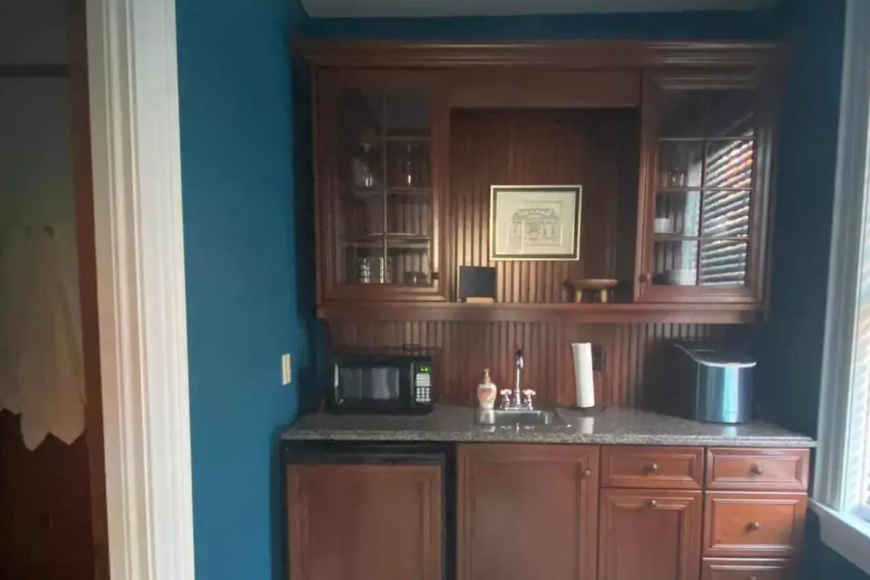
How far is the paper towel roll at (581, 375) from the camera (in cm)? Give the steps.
Opposite edges: (581, 342), (585, 409)
Real size ≈ 30.7 cm
Apparent size = √((585 − 581)² + (409 − 342)²) = 67 px
Focal length ≈ 530 px
Depth = focal length × real size ÷ apparent size = 530 × 30.7 ÷ 67 = 242.9 cm
